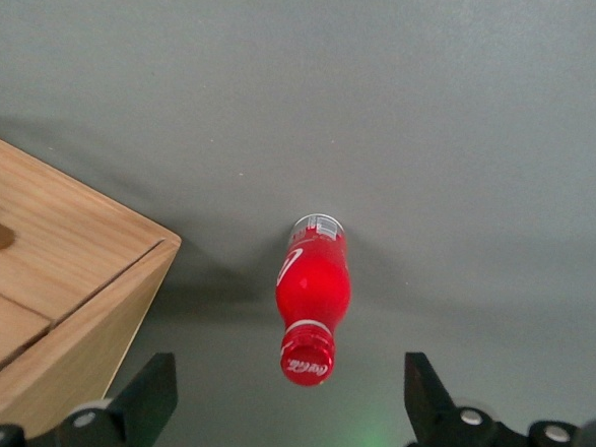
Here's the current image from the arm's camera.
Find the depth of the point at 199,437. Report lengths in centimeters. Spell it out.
forty-five centimetres
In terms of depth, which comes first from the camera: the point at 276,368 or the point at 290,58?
the point at 290,58
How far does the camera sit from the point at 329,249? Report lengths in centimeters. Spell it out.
twenty-nine centimetres
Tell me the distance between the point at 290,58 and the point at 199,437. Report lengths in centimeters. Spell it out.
forty-two centimetres
